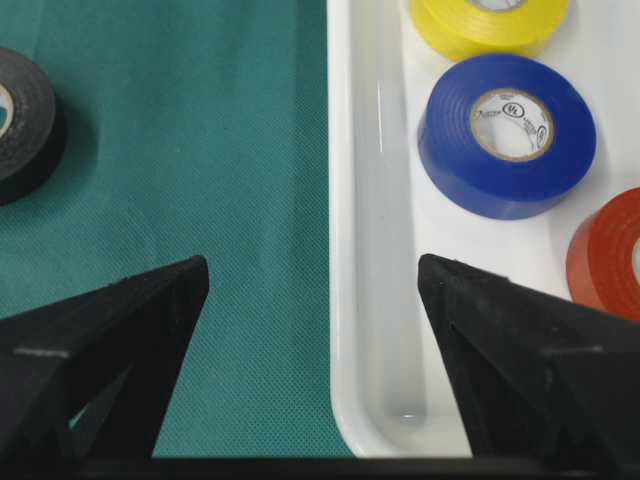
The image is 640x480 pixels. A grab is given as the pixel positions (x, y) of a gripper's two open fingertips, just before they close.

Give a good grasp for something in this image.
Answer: [[405, 118], [596, 160]]

